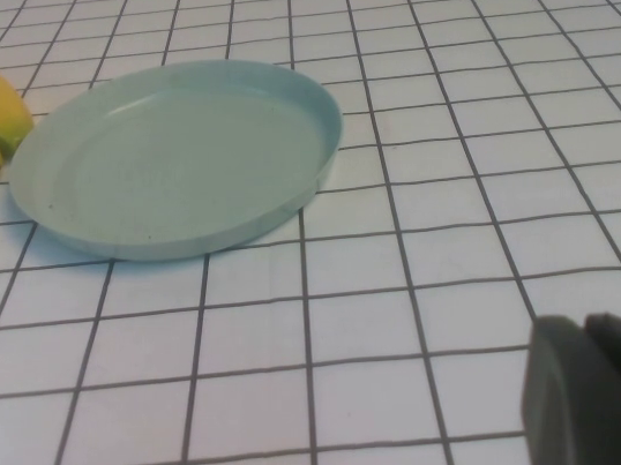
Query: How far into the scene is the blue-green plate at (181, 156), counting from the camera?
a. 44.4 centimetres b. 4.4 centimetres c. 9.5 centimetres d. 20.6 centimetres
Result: a
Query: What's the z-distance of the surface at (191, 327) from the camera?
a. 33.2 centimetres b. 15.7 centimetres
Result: a
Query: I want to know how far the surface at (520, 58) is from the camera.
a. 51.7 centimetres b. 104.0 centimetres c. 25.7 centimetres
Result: a
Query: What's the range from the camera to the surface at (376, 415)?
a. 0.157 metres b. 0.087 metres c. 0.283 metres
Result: c
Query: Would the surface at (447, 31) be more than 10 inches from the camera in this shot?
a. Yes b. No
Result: a
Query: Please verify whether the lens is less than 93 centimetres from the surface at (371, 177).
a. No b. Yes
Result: b
